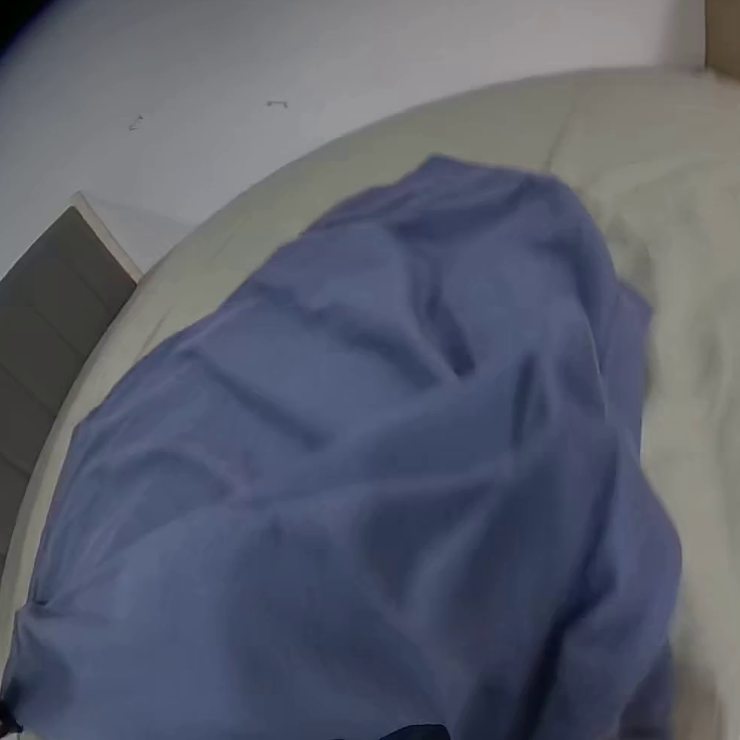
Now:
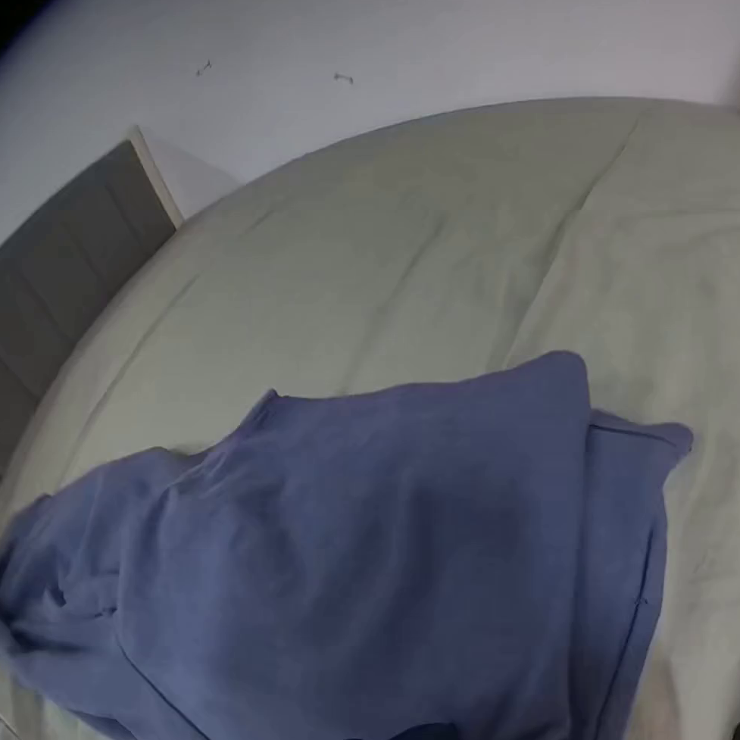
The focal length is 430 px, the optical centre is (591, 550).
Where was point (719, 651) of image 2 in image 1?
out of view
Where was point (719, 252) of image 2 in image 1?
[691, 186]
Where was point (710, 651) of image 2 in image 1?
out of view
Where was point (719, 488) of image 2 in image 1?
out of view
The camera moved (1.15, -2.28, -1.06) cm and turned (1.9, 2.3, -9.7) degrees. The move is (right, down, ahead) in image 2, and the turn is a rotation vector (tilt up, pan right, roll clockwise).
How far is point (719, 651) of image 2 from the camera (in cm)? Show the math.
Same point in image 1: out of view, so can't triangulate
Depth ≈ 14.6 cm
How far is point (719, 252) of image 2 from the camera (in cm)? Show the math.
Same point in image 1: (691, 186)
Lens distortion: too large to triangulate
Depth ≈ 24.4 cm
